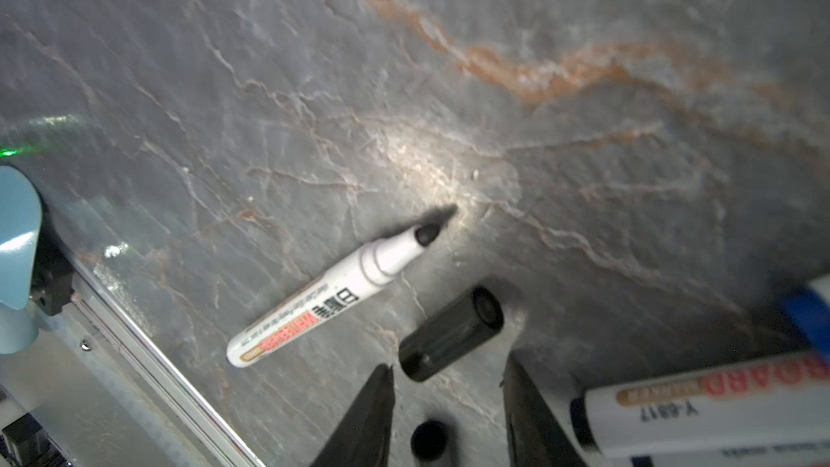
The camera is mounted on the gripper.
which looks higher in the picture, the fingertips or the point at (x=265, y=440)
the fingertips
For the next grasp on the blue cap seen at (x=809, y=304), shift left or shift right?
right
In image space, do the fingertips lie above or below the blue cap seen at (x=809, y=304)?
below
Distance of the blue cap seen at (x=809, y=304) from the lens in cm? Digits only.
6
